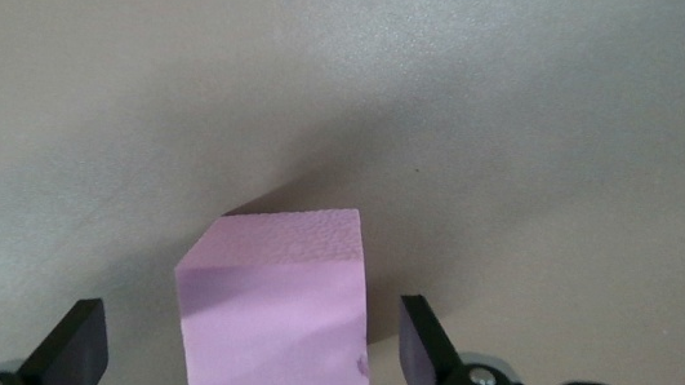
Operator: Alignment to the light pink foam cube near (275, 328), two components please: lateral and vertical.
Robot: 0.007 m to the right / 0.000 m down
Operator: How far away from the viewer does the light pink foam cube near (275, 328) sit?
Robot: 0.149 m
